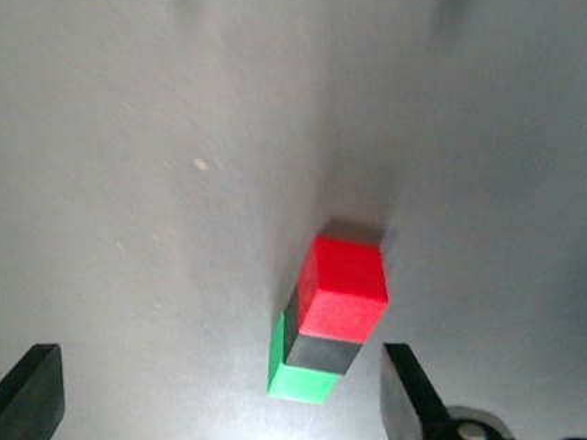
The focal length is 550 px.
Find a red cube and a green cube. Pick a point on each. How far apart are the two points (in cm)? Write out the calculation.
Red cube: pixel (344, 300), depth: about 24.9 cm
Green cube: pixel (297, 384), depth: about 30.0 cm
Gap across the image: about 6.1 cm
Depth gap = 30.0 - 24.9 = 5.1 cm
Straight-line distance = sqrt(gap across the image^2 + depth gap^2) = sqrt(6.1^2 + 5.1^2) = 8.0 cm
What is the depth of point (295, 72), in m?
0.218
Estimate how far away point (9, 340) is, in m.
0.367
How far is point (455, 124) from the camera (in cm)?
22.8
